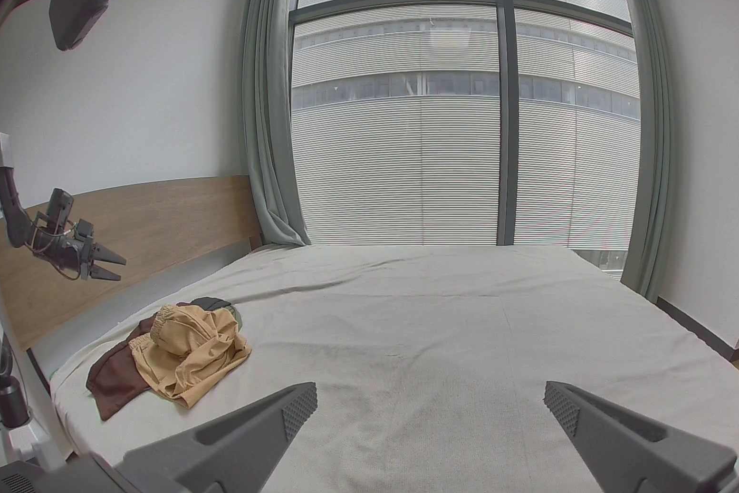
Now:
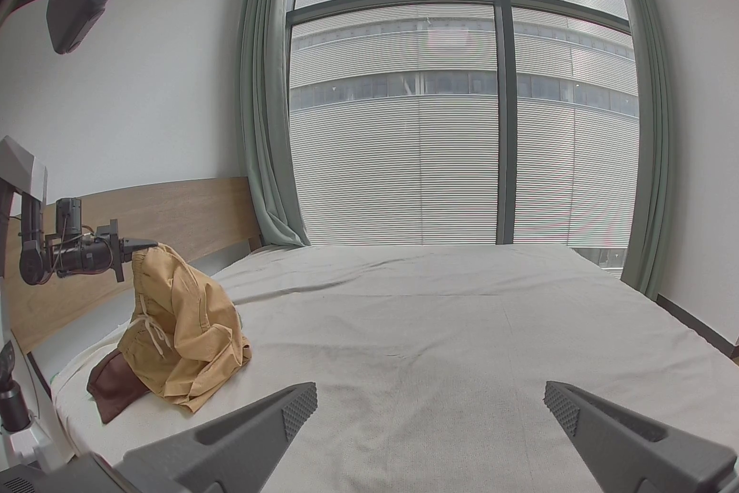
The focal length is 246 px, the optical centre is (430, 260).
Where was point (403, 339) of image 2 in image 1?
[403, 339]
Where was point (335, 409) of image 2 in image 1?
[334, 409]
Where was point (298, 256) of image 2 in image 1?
[299, 255]
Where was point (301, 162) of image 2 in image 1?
[302, 160]
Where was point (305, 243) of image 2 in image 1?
[306, 242]
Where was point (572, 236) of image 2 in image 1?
[573, 239]
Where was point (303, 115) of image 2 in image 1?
[305, 114]
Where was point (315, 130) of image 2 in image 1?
[316, 129]
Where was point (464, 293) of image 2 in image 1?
[464, 293]
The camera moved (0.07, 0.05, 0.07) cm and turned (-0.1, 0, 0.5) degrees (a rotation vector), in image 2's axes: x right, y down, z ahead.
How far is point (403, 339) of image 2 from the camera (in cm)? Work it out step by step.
Same point in image 1: (403, 339)
Lens distortion: small
Corrected for the turn = (403, 339) rotated by (0.1, 0, -0.5) degrees = (404, 339)
Shift in x = 404 - 403 = 1 px, too small to triangulate
Depth ≈ 57.3 cm
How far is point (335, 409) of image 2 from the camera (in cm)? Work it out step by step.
Same point in image 1: (334, 409)
Lens distortion: too large to triangulate
Depth ≈ 37.7 cm
